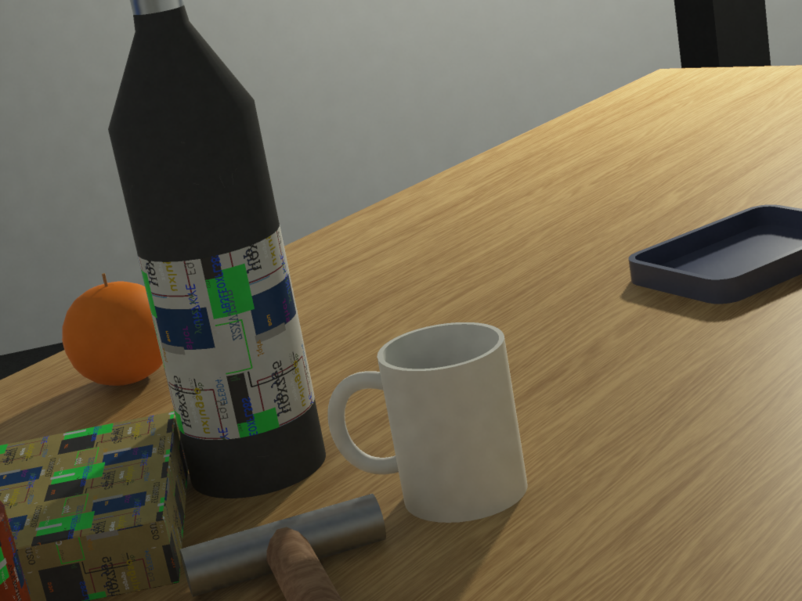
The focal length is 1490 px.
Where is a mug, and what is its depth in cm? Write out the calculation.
Location: (443, 422)
Opposite edges: (408, 332), (438, 521)
Apparent size = √((438 - 408)² + (521 - 332)²) = 191 px
Real size ≈ 11.2 cm
Depth = focal length × real size / apparent size = 1490 × 11.2 / 191 = 87.4 cm
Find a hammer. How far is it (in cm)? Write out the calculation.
Location: (287, 550)
Opposite edges: (192, 594), (386, 538)
Apparent size = √((386 - 192)² + (594 - 538)²) = 202 px
Real size ≈ 11.0 cm
Depth = focal length × real size / apparent size = 1490 × 11.0 / 202 = 81.1 cm
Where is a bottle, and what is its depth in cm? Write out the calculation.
Location: (213, 261)
Opposite edges: (139, 259), (280, 230)
Apparent size = √((280 - 139)² + (259 - 230)²) = 144 px
Real size ≈ 8.6 cm
Depth = focal length × real size / apparent size = 1490 × 8.6 / 144 = 89.0 cm
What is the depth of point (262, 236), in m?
0.88
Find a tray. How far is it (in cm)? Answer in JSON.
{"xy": [725, 257], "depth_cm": 118.5}
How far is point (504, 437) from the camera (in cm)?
83.6
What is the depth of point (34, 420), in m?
1.11
